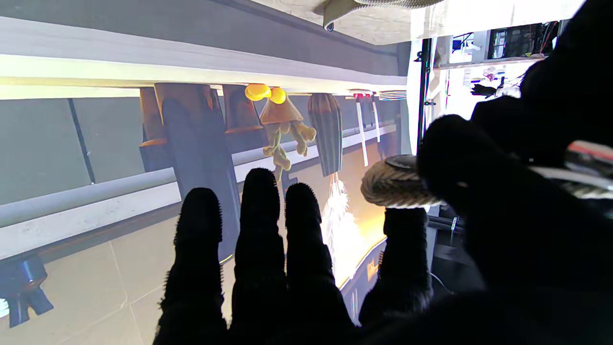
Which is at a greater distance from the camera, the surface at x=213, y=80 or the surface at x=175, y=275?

the surface at x=213, y=80

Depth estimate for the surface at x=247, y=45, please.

0.425 metres

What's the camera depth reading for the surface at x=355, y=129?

0.733 metres

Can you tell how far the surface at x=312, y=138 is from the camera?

0.566 metres

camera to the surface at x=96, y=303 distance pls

0.265 metres

